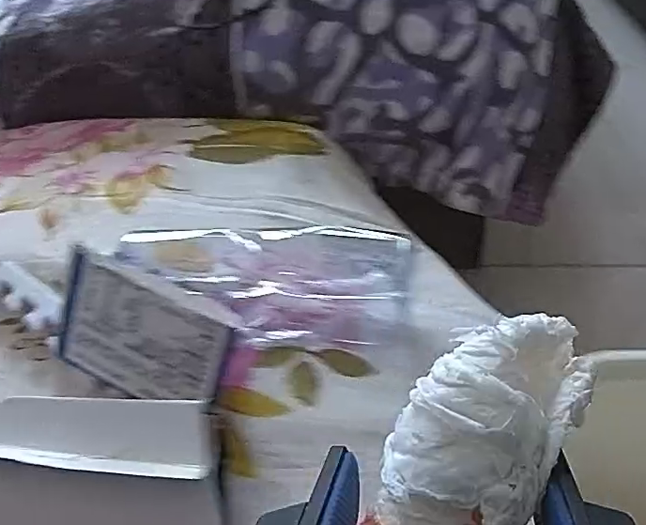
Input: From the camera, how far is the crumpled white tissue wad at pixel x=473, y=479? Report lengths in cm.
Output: about 9.1 cm
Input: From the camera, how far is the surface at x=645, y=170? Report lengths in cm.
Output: about 79.5 cm
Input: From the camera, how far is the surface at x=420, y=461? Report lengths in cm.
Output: about 9.5 cm
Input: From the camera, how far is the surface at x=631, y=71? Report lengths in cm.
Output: about 103.8 cm
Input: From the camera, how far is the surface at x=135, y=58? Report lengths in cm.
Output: about 48.5 cm
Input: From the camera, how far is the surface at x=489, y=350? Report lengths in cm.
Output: about 10.4 cm
